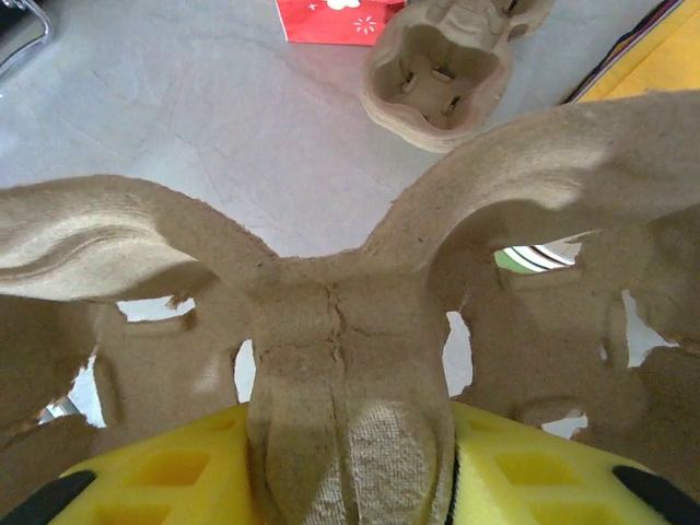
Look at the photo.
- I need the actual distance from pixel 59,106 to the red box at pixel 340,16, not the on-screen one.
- Approximately 286 mm.
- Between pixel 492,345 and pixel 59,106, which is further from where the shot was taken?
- Pixel 59,106.
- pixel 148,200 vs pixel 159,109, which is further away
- Pixel 159,109.
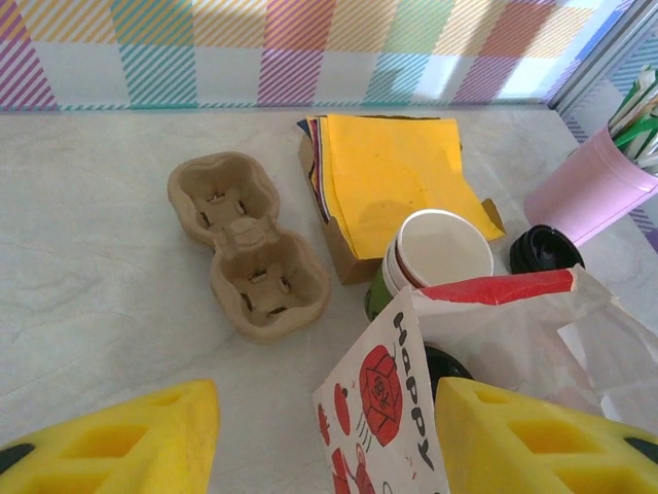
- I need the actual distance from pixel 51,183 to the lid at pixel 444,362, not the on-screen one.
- Approximately 454 mm.
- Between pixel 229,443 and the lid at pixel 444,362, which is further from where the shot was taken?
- Pixel 229,443.
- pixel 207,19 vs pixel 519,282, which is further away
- Pixel 207,19.
